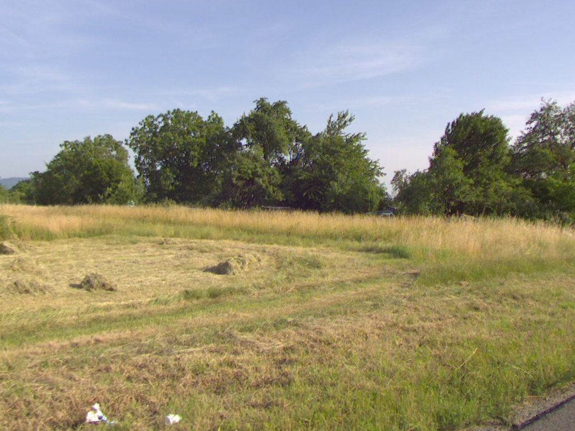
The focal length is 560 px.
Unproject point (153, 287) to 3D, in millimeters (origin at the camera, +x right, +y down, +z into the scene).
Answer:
(-3096, 1597, 12692)

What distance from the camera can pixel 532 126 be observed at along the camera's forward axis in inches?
1934

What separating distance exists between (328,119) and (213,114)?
2170 cm

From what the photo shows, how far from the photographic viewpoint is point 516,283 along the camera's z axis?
14.0 metres

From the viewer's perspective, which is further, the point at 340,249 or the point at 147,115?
the point at 147,115

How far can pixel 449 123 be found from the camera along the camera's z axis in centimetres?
4361

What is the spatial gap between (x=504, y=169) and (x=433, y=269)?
1206 inches

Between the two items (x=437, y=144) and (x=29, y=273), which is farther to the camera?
(x=437, y=144)

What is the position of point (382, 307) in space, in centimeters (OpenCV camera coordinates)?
(169, 161, 1035)

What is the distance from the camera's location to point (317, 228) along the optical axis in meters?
27.5

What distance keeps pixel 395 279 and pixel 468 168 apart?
2946 cm

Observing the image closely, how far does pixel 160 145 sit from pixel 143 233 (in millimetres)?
43905

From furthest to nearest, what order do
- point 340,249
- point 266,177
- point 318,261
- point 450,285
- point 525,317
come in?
point 266,177 > point 340,249 > point 318,261 > point 450,285 > point 525,317

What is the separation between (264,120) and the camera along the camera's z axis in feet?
194

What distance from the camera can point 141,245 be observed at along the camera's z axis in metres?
21.2

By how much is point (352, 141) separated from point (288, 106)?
14.6 meters

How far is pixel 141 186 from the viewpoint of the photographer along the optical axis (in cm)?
5607

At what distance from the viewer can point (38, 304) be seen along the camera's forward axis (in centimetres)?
1005

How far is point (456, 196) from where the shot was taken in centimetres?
3920

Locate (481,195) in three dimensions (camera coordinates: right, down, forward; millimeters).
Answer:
(14249, -1467, 43068)

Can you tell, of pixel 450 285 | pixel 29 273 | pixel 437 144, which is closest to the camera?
pixel 29 273

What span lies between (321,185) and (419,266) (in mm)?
31763

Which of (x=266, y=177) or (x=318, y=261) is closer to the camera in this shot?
(x=318, y=261)
